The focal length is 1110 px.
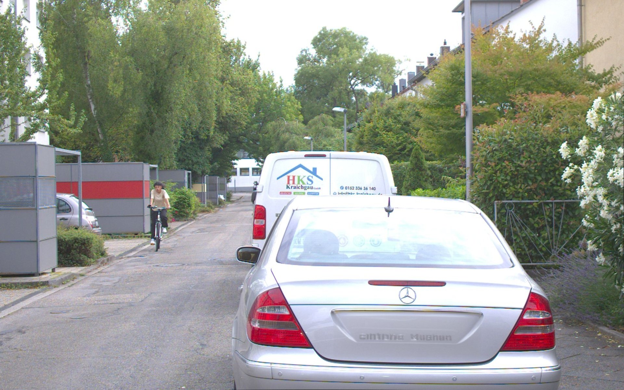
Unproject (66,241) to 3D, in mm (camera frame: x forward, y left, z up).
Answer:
(20422, 4473, -916)

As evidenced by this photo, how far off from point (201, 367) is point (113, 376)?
2.47 feet

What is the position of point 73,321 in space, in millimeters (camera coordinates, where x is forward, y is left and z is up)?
(12748, 2710, -1480)

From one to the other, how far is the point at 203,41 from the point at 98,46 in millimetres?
4767

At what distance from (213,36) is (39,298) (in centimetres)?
3539

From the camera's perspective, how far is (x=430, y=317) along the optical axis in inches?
215

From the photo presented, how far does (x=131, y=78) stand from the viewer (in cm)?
4728

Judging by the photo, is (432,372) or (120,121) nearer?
(432,372)

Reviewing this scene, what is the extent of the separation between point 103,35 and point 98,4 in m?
1.52

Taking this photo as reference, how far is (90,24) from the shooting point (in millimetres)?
49790

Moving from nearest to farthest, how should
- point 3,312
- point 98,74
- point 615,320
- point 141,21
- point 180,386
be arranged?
point 180,386
point 615,320
point 3,312
point 141,21
point 98,74

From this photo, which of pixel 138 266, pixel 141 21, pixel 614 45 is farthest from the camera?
pixel 141 21

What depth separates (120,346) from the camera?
10624mm

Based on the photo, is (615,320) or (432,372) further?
(615,320)

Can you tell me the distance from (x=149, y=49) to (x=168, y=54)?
92cm

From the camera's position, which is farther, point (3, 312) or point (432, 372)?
point (3, 312)

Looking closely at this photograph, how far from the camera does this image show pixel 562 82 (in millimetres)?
18347

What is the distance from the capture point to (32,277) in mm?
18878

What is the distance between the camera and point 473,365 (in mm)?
5446

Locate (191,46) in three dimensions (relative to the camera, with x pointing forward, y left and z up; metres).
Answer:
(48.20, 5.12, 6.20)

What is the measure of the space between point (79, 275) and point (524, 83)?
8.33 metres

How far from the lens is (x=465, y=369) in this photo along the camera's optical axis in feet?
17.9

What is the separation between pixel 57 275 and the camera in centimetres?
1898
